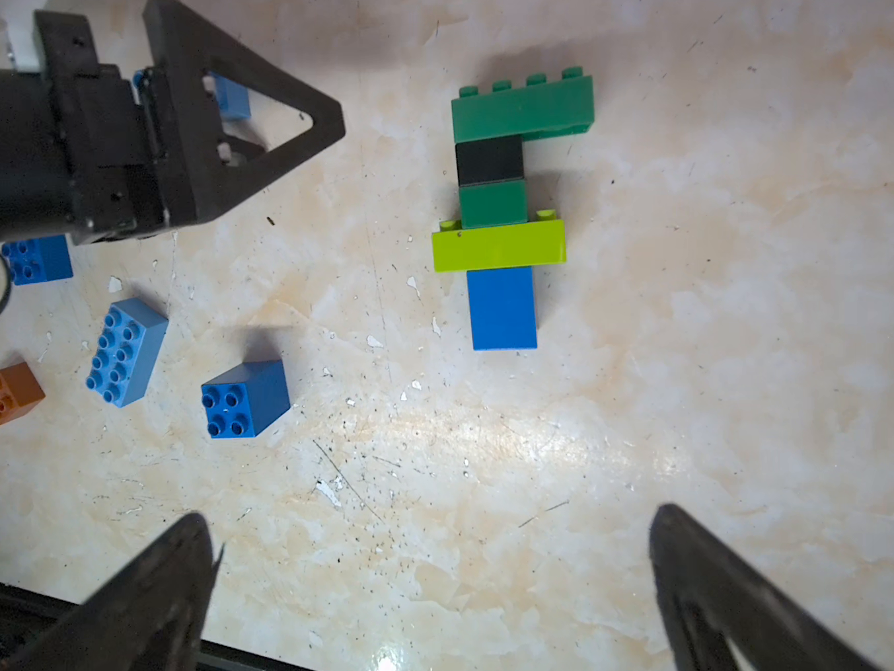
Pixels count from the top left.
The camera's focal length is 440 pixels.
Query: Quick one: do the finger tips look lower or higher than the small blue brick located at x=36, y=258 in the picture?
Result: lower
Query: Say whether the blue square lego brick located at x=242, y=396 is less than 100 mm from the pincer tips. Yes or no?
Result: no
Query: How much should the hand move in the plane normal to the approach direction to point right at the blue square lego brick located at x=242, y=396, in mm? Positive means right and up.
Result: (-109, -82)
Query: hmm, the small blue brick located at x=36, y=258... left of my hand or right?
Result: left
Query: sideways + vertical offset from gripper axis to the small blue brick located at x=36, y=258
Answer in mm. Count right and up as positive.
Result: (-276, -37)
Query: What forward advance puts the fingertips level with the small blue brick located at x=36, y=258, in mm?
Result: 219
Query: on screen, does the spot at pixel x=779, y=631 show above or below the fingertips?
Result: below
